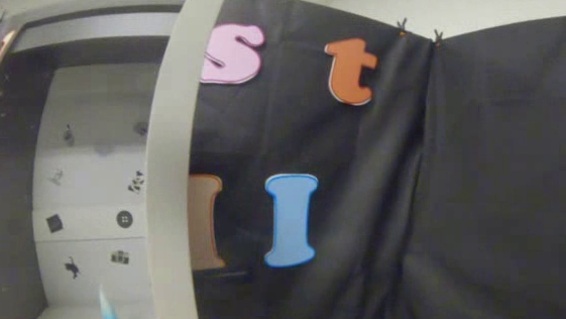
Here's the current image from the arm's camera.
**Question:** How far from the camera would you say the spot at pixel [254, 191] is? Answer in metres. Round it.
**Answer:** Its depth is about 1.05 metres.

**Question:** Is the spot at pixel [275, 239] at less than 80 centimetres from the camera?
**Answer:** Nope.

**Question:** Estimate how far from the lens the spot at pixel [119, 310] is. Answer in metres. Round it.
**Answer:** I'd say 0.62 metres.

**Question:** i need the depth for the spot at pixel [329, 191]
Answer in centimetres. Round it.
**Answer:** Maybe 113 centimetres.

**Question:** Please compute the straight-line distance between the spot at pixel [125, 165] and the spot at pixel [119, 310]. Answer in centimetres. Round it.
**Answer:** Looks like 37 centimetres.

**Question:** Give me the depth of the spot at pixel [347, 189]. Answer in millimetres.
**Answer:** Estimated at 1156 millimetres.

